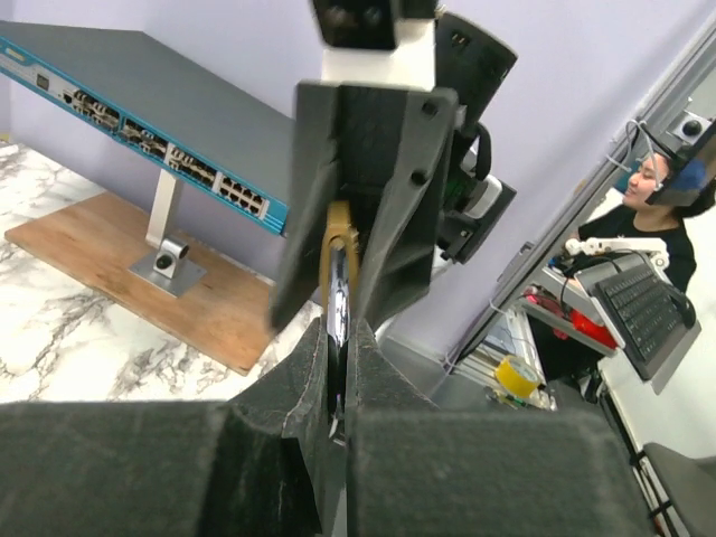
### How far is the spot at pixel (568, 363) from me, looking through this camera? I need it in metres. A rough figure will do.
1.51 metres

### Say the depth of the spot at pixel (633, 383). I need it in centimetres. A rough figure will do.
271 centimetres

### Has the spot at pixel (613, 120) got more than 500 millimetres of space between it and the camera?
Yes

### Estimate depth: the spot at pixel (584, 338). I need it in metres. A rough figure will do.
1.37 metres

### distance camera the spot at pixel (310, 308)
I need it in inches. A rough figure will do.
36 inches

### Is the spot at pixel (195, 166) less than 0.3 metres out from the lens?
No

